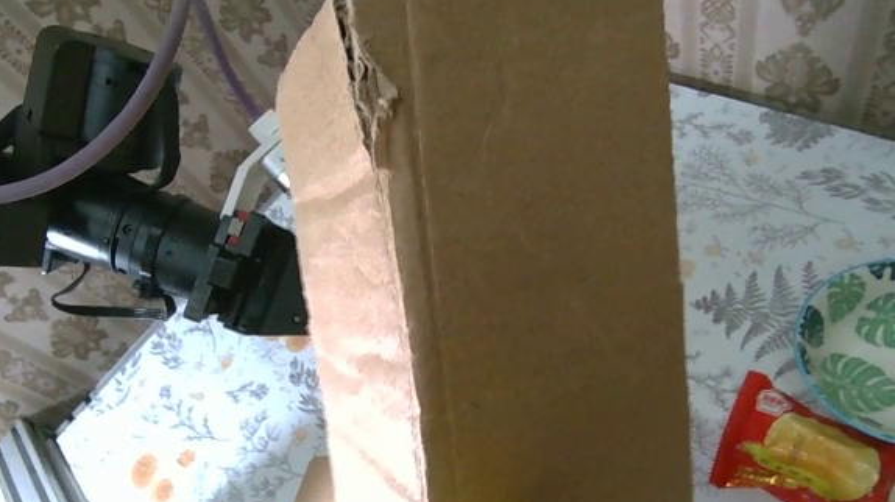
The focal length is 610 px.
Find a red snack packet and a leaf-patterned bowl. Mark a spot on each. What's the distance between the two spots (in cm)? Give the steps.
Red snack packet: pixel (800, 466), depth ≈ 37.8 cm
Leaf-patterned bowl: pixel (858, 345), depth ≈ 40.7 cm
Difference across the image ≈ 9.5 cm
Depth difference = 40.7 - 37.8 = 2.9 cm
Straight-line distance = √(difference across the image² + depth difference²) = √(9.5² + 2.9²) = 9.9 cm
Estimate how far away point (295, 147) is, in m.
0.116
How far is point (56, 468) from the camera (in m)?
0.694
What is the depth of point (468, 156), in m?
0.091
